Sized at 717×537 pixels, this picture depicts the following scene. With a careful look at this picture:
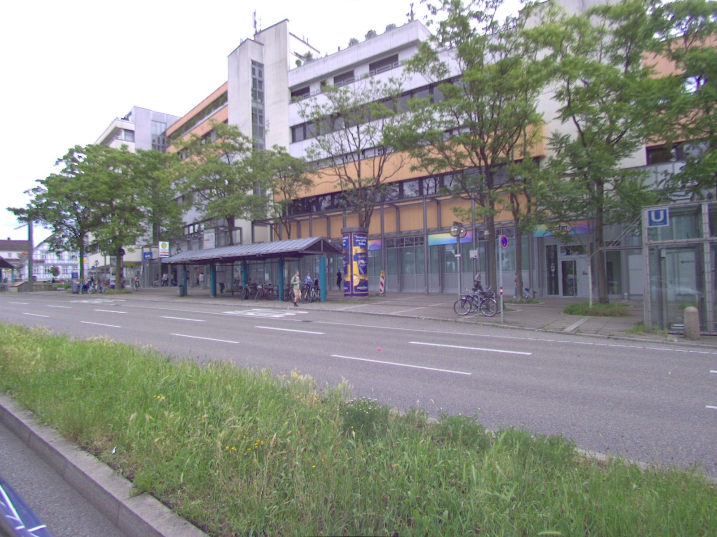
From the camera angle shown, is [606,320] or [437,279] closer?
[606,320]

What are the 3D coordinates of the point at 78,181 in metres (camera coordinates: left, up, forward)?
(23.50, 7.14, 37.34)

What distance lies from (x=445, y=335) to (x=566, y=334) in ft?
11.5

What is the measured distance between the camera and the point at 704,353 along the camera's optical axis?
10017mm

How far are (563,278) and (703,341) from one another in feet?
55.2

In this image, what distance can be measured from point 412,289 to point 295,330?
19.7 metres

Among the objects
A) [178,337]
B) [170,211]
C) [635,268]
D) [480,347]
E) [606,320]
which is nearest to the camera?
[480,347]

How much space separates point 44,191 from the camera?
39.2m

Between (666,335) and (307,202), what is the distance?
34986mm

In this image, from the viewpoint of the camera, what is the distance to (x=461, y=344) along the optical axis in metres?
11.3

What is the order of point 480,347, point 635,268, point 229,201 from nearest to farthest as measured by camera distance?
point 480,347, point 635,268, point 229,201

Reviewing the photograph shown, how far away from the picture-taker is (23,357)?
19.5ft

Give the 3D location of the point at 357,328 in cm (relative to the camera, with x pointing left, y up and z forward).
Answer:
(2, -202, 1551)

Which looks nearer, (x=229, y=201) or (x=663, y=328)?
(x=663, y=328)

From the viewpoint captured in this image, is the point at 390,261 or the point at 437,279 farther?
the point at 390,261

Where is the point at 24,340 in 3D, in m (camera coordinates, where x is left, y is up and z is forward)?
(5.55, -1.17, 7.39)

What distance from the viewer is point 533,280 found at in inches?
1014

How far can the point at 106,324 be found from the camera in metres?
15.7

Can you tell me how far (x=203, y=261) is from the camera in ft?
113

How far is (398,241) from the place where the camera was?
33415 millimetres

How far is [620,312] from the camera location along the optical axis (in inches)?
667

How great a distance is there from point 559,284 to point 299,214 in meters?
23.8

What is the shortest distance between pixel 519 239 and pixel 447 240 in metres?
5.81
